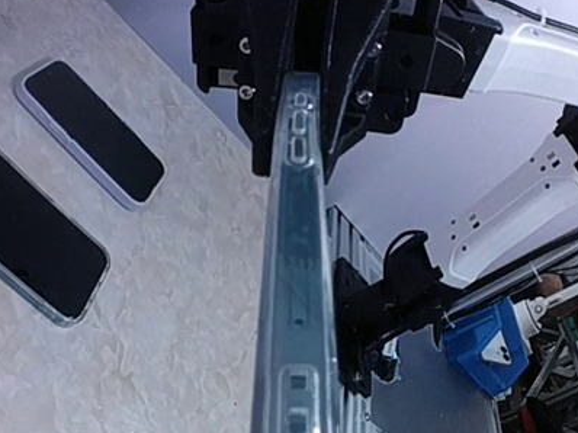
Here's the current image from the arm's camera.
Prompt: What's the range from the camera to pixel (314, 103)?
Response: ~5.3 inches.

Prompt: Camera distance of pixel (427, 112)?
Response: ~27.2 inches.

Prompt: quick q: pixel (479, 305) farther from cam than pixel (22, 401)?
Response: Yes.

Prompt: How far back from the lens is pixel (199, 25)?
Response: ~7.9 inches.

